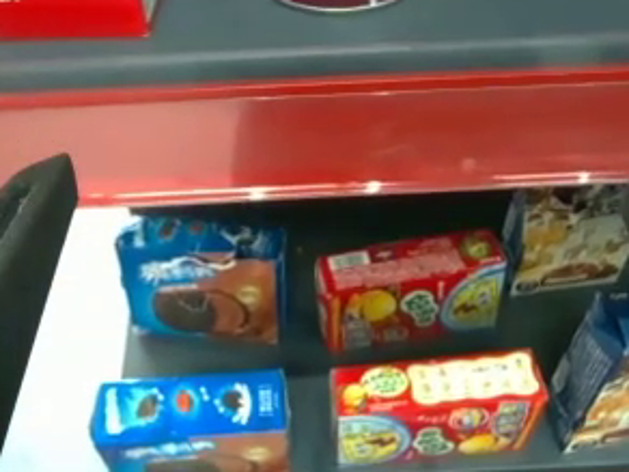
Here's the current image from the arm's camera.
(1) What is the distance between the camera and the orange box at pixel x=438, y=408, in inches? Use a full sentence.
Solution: Relative to the camera, the orange box at pixel x=438, y=408 sits at a depth of 18.6 in.
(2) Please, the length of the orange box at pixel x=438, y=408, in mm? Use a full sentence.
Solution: The real-world length of the orange box at pixel x=438, y=408 comes to approximately 143 mm.
